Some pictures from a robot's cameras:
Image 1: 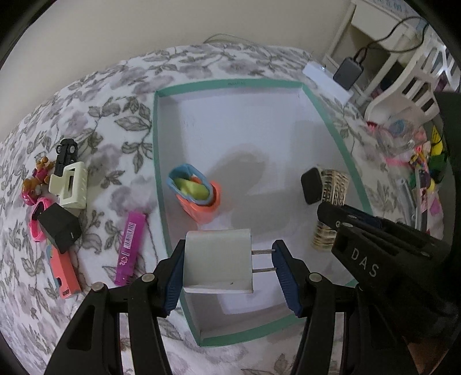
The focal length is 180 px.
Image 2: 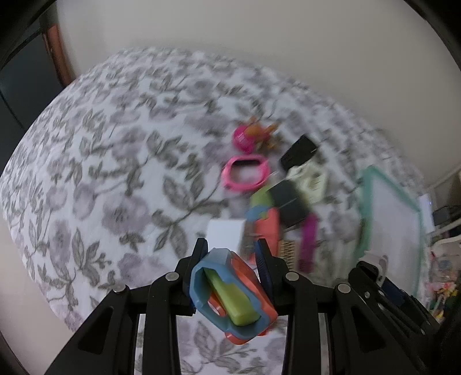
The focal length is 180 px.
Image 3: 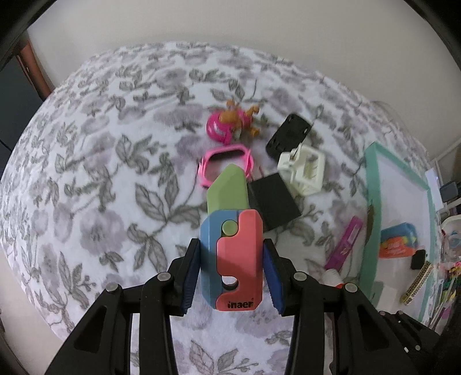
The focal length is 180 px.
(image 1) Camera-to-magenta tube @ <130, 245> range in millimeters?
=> Close to 150 millimetres.
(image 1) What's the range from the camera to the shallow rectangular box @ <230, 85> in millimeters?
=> I'd estimate 215 millimetres.
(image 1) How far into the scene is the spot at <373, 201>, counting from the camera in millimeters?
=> It's about 208 millimetres away.
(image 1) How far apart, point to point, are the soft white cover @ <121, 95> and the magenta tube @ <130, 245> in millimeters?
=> Best guess: 243 millimetres.
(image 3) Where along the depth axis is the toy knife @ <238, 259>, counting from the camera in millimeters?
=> Looks like 106 millimetres.
